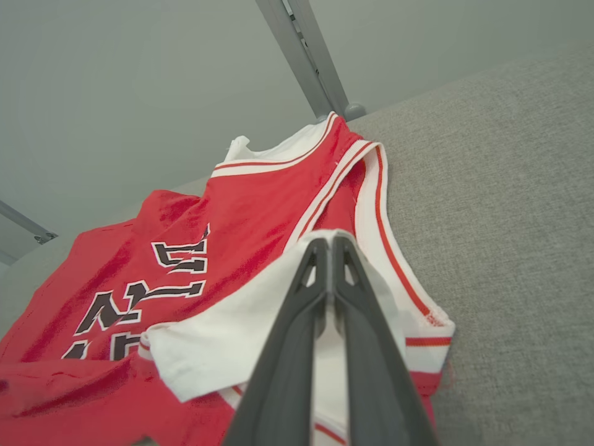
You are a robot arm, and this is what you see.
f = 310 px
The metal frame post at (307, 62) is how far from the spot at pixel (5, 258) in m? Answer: 1.024 m
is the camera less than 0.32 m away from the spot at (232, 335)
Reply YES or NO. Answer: YES
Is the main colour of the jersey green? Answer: No, the jersey is mainly red.
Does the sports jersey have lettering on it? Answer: Yes, there is black lettering with white outlines on the jersey.
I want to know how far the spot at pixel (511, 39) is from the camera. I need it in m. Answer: 0.462 m
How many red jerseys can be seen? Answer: There is one red jersey.
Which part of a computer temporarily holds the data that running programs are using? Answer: RAM
